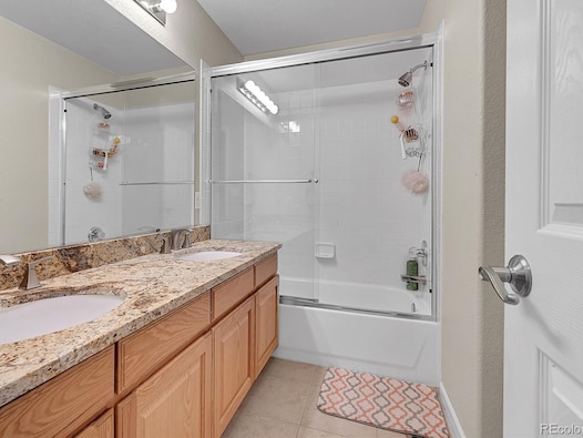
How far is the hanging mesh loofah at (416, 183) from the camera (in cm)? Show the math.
Opposite edges: (401, 182), (428, 182)
Actual size ≈ 22.5 cm
Apparent size = 428 - 401 = 27 px
Focal length ≈ 300 px
Depth = focal length × actual size / apparent size = 300 × 22.5 / 27 = 250.0 cm
